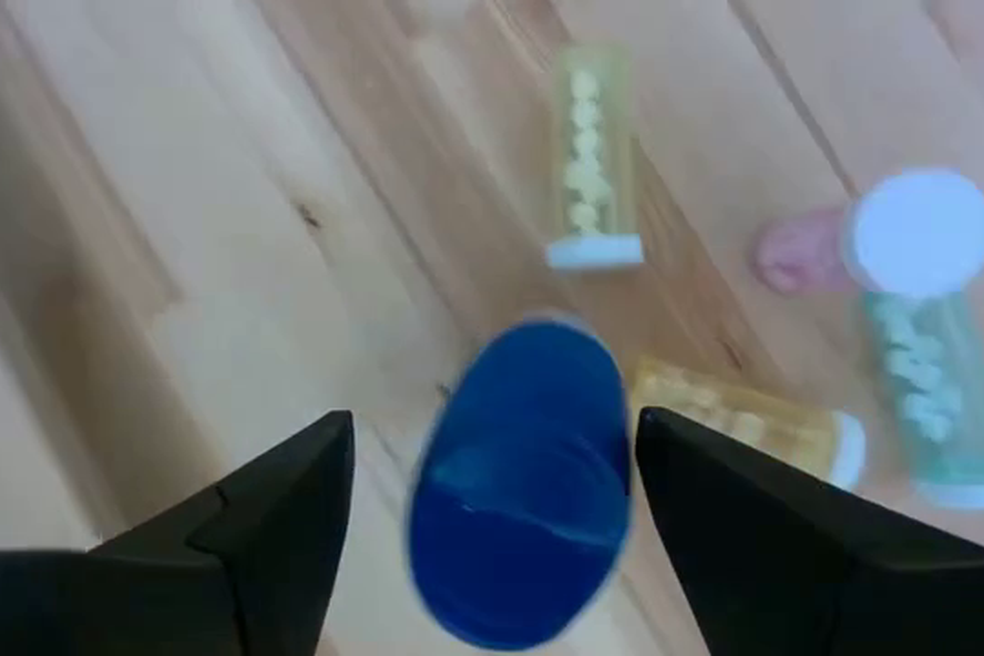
For the jaws to reach the big rounded blue bottle, they need to travel 0.003 m right, 0.010 m down and 0.011 m back.
For the jaws to reach the white cap located at (x=919, y=235), they need to travel 0.087 m right, 0.033 m up and 0.022 m forward.
